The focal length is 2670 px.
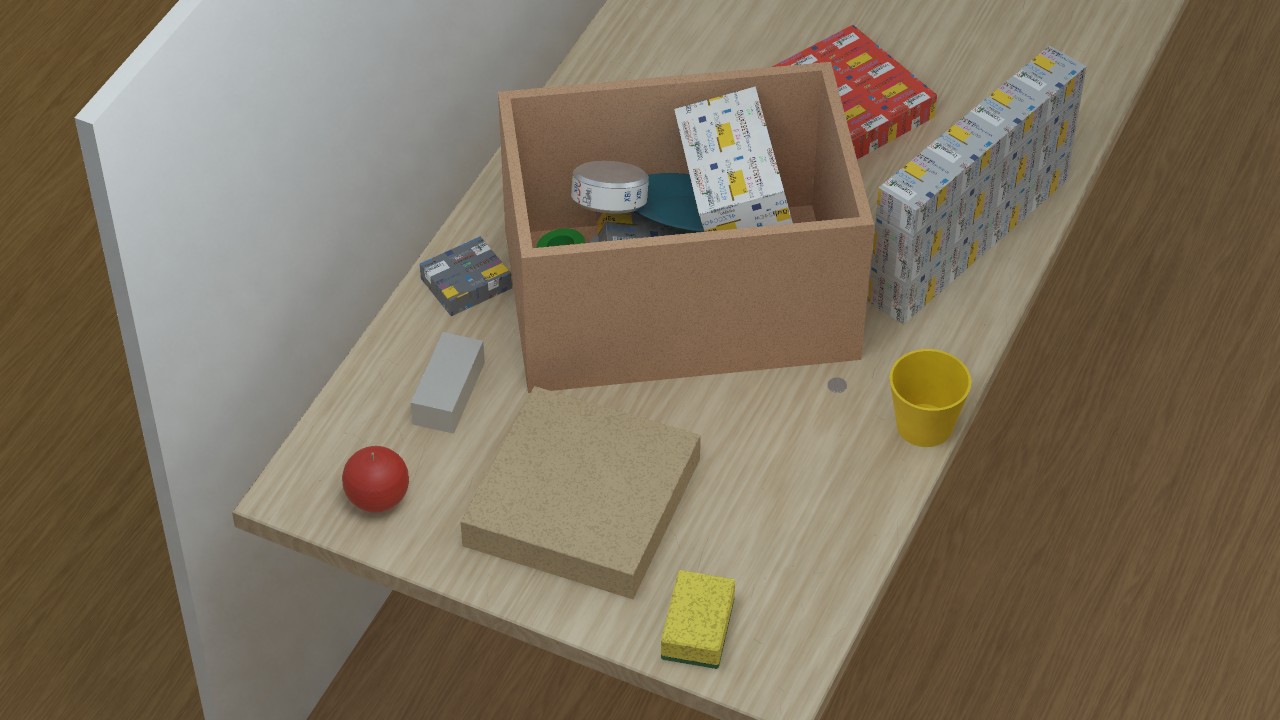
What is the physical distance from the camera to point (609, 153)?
3084 mm

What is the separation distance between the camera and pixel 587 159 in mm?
3087

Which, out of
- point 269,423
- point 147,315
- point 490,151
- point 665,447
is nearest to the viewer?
point 147,315

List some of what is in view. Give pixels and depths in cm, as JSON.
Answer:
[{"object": "box", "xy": [465, 276], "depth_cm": 308.2}]

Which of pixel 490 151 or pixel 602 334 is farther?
pixel 490 151

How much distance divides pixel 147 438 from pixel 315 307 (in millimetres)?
327

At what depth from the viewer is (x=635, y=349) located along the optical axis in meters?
2.970

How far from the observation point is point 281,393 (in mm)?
3087

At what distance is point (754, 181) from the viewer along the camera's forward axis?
290.1 centimetres

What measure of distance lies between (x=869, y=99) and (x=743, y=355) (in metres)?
0.438

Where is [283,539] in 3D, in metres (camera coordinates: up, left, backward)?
(-0.194, 0.384, -2.884)

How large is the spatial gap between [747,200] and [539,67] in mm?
702

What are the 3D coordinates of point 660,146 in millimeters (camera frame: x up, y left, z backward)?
(246, -24, -3087)

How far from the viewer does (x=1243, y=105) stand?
14.043 ft

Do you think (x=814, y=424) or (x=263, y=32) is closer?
(x=263, y=32)

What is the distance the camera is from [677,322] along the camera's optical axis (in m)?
2.946

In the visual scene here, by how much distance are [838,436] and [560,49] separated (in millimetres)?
840

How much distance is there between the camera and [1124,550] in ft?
12.109
